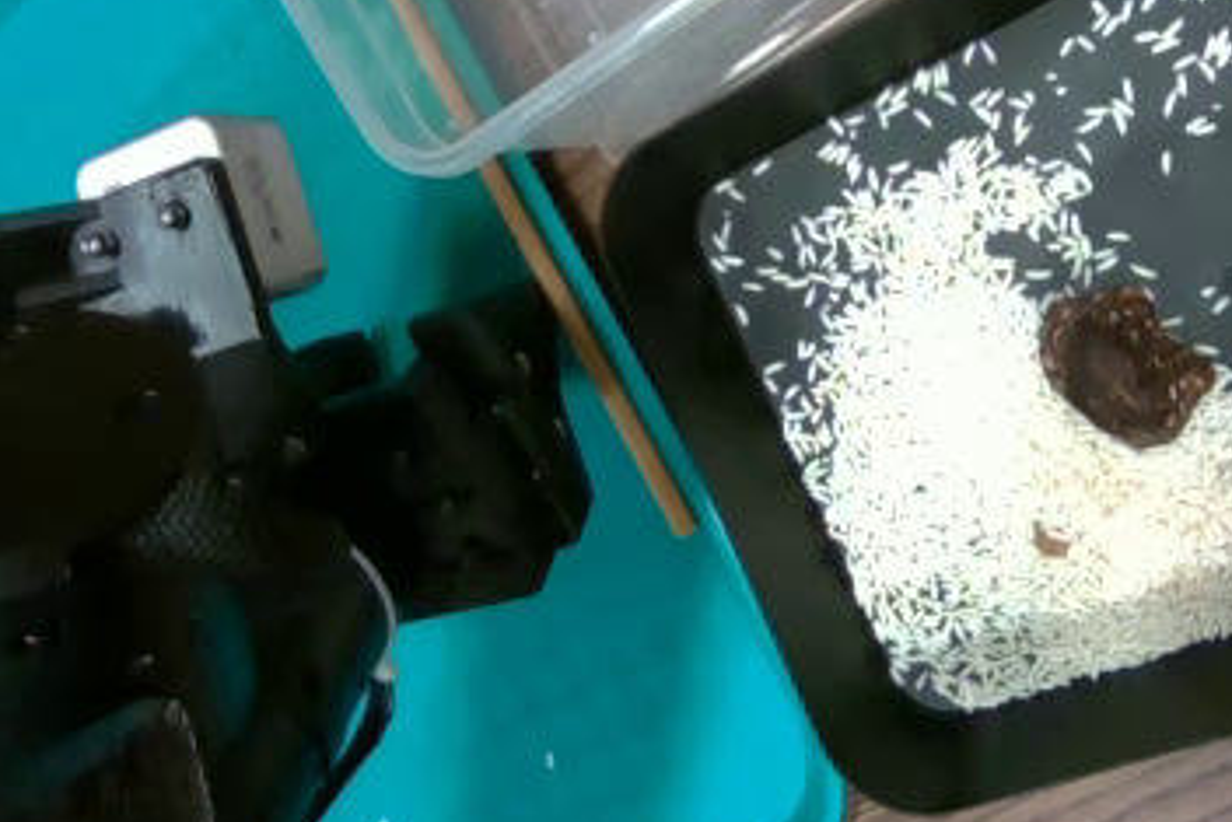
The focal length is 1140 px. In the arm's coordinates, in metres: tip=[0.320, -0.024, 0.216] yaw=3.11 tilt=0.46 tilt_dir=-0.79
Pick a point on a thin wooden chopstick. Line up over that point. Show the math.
Thin wooden chopstick: at (652, 463)
Spot straight below the gripper: (1027, 390)
Offset right in the picture ≈ -0.107 m
Offset up in the picture ≈ -0.027 m
Picture right, in the arm's axes = (cos(yaw), sin(yaw)) = (cos(3.11), sin(3.11)) = (-1.000, 0.032)
Picture up, in the arm's axes = (-sin(yaw), cos(yaw)) = (-0.032, -1.000)
Move = offset right * picture right + offset up * picture up = -0.107 * (-1.000, 0.032) + (-0.027) * (-0.032, -1.000) = (0.108, 0.024) m
Goal = tip + move = (0.320, -0.024) + (0.108, 0.024) = (0.428, 0.000) m
Length of the move = sqrt(0.108^2 + 0.024^2) = 0.111 m
Already lined up (within 0.02 m)? 0.111 >= 0.02, so no
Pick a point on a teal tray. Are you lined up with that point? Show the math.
Teal tray: at (106, 26)
Spot straight below the gripper: (1027, 390)
Offset right in the picture ≈ -0.326 m
Offset up in the picture ≈ 0.112 m
Picture right, in the arm's axes = (cos(yaw), sin(yaw)) = (cos(3.11), sin(3.11)) = (-1.000, 0.032)
Picture up, in the arm's axes = (-sin(yaw), cos(yaw)) = (-0.032, -1.000)
Move = offset right * picture right + offset up * picture up = -0.326 * (-1.000, 0.032) + 0.112 * (-0.032, -1.000) = (0.322, -0.122) m
Goal = tip + move = (0.320, -0.024) + (0.322, -0.122) = (0.642, -0.146) m
Length of the move = sqrt(0.322^2 + (-0.122)^2) = 0.344 m
Lined up (within 0.02 m)? 0.344 >= 0.02, so no
